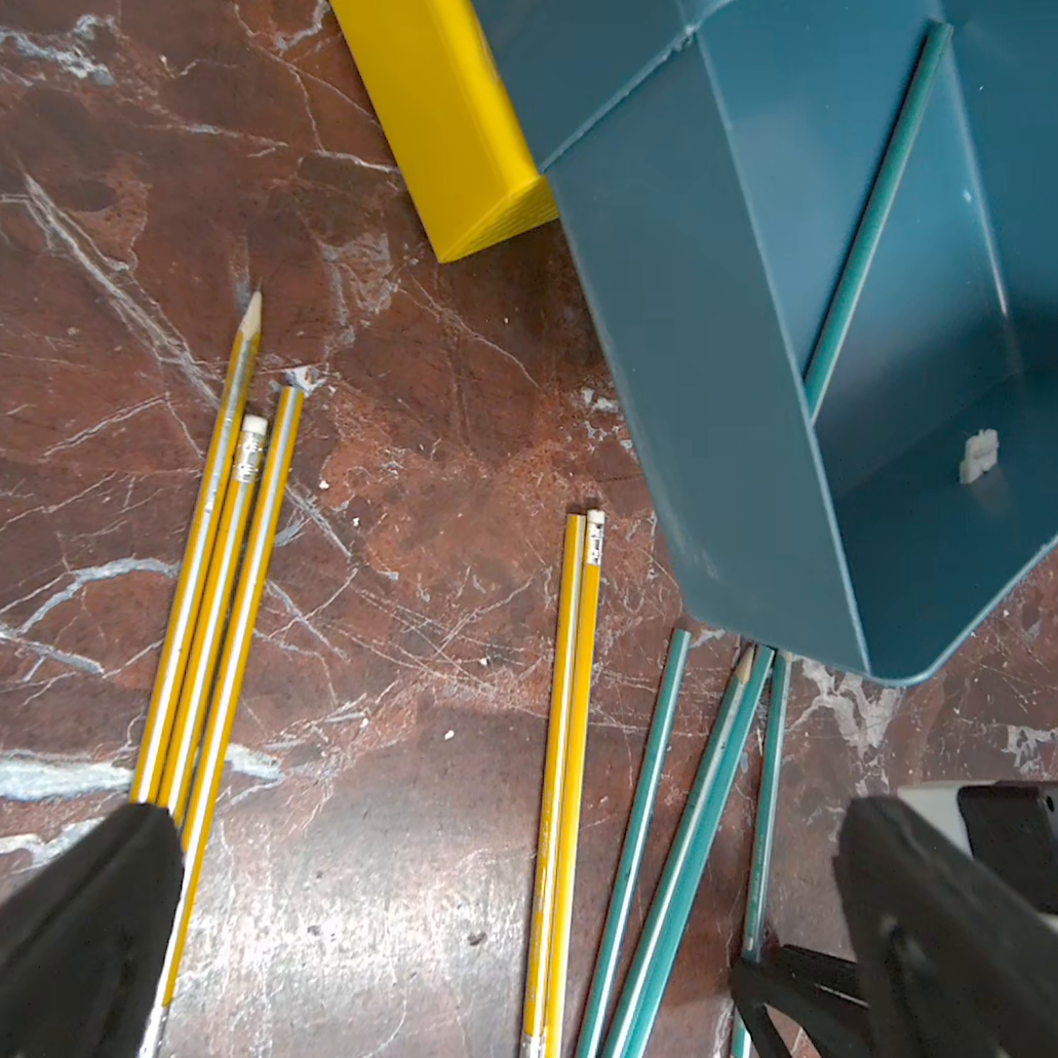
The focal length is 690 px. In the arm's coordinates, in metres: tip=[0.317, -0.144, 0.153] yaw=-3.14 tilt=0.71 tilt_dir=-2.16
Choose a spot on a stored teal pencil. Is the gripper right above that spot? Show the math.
Stored teal pencil: pixel (880, 193)
Going straight down, the gripper lands at: (316, 657)
Error right in the picture ≈ 0.162 m
Error up in the picture ≈ 0.141 m
Picture right, in the arm's axes = (cos(yaw), sin(yaw)) = (cos(-3.14), sin(-3.14)) = (-1.000, -0.002)
Picture up, in the arm's axes = (-sin(yaw), cos(yaw)) = (0.002, -1.000)
Move = error right × picture right + error up × picture up = 0.162 × (-1.000, -0.002) + 0.141 × (0.002, -1.000) = (-0.162, -0.141) m
Goal = tip + move = (0.317, -0.144) + (-0.162, -0.141) = (0.155, -0.285) m
Distance to move = √((-0.162)² + (-0.141)²) = 0.215 m
Lined up (within 0.02 m)? 0.215 ≥ 0.02, so no
